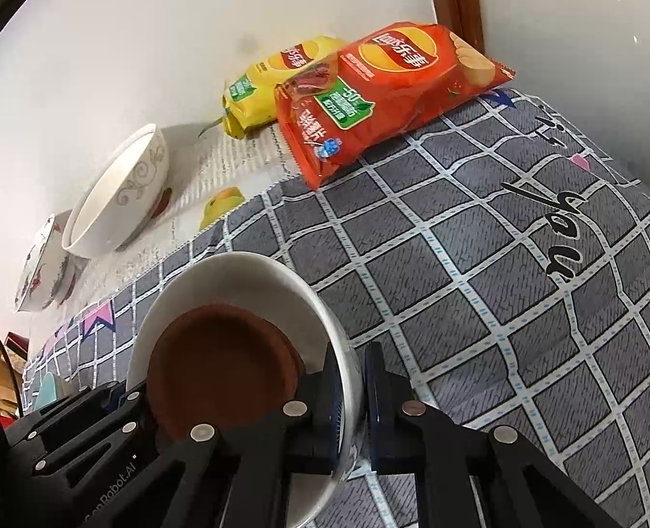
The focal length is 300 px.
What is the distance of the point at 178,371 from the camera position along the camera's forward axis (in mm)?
114

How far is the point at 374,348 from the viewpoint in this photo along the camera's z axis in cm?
10.8

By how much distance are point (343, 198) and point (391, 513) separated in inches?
7.78

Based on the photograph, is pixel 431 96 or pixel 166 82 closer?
pixel 431 96

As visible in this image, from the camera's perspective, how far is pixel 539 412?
0.326 feet

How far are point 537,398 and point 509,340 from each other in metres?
0.03

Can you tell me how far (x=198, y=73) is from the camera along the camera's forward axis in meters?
0.33

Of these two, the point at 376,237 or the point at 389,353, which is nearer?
the point at 389,353

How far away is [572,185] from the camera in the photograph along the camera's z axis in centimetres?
13.5

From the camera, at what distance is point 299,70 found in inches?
10.81

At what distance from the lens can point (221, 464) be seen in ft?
0.20

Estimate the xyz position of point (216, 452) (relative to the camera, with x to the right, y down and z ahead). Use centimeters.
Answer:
(-2.9, 4.7, 6.1)

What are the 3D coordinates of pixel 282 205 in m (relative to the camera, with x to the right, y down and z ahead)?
(-0.032, -0.043, 0.218)

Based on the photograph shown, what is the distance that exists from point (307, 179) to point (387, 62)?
114 mm

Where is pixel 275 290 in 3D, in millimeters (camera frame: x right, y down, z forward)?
(-22, 11, 130)

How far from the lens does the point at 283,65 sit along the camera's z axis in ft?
0.93

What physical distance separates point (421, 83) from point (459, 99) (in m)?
0.04

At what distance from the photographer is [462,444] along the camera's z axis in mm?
58

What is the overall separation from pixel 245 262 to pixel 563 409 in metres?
0.16

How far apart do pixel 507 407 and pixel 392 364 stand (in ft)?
0.20

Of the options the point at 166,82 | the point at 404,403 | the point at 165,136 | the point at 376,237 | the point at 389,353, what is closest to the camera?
the point at 404,403

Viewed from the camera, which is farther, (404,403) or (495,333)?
(495,333)

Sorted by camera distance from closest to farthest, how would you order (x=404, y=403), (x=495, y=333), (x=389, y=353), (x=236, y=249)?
(x=404, y=403), (x=495, y=333), (x=389, y=353), (x=236, y=249)
